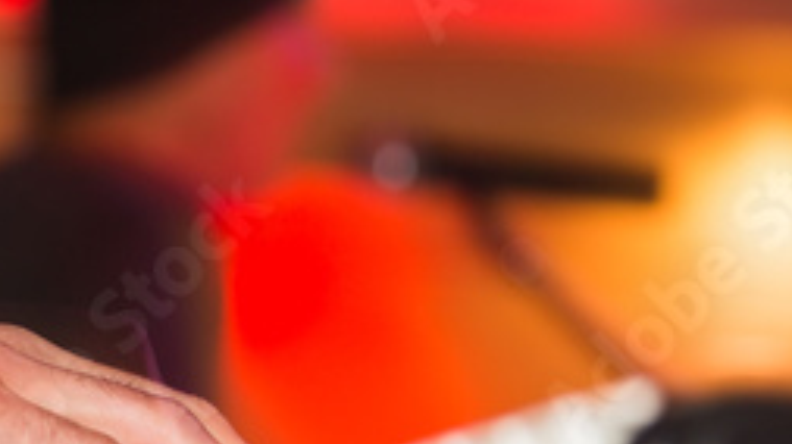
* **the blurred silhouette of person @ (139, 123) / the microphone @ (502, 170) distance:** 0.43 metres
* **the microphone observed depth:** 1.65 metres
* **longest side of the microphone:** 0.18 metres
